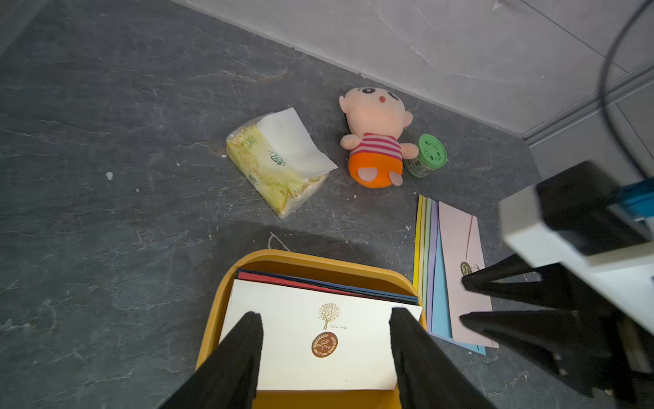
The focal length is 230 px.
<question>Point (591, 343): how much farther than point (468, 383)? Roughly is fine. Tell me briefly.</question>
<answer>Estimated 3 inches.</answer>
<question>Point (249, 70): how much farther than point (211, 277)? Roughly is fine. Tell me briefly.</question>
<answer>Estimated 6 inches.</answer>
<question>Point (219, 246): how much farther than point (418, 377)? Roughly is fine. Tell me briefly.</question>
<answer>Estimated 9 inches.</answer>
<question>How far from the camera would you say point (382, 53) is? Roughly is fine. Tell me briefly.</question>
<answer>Roughly 20 inches from the viewpoint.</answer>
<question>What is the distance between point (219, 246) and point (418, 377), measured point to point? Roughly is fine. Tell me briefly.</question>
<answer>Straight line: 11 inches.</answer>
